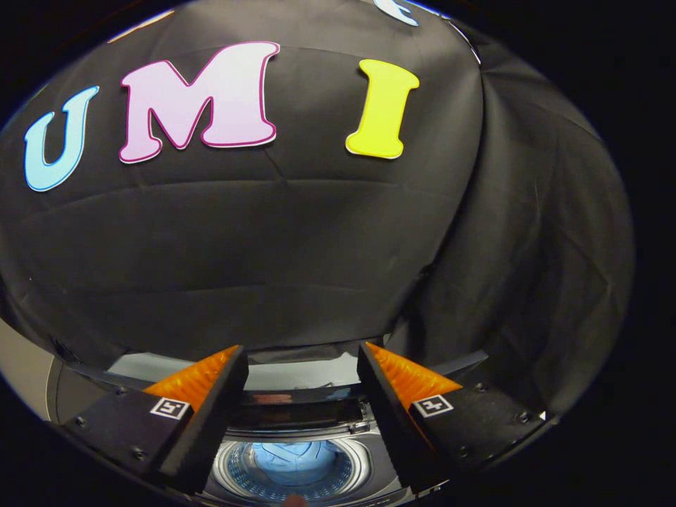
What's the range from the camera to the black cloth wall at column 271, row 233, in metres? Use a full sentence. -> The black cloth wall at column 271, row 233 is at a depth of 0.522m.
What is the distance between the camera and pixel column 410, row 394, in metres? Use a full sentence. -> Pixel column 410, row 394 lies at roughly 0.086m from the camera.
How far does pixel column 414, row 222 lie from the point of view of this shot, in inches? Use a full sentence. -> From the viewpoint of this photo, pixel column 414, row 222 is 24.5in away.
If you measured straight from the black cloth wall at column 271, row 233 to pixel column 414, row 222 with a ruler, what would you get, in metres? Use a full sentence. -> From the black cloth wall at column 271, row 233 to pixel column 414, row 222 it is 0.388m.
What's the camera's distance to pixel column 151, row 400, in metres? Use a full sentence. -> The distance from the camera to pixel column 151, row 400 is 0.050m.
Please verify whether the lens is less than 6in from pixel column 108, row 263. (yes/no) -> No.
